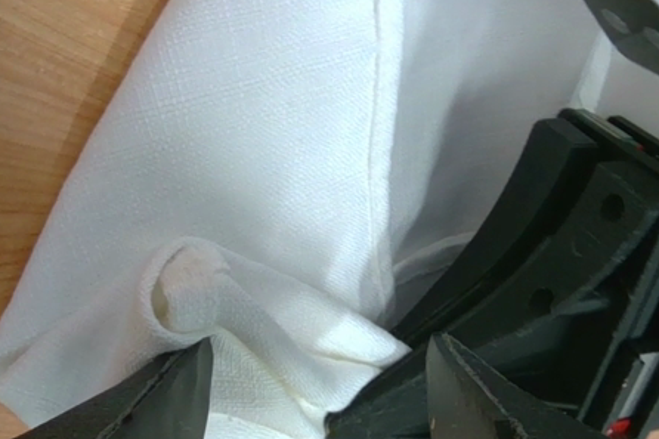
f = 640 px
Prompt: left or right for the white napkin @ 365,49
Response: Right, as far as I can tell.

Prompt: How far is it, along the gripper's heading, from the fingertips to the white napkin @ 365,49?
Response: Around 8 cm to go.

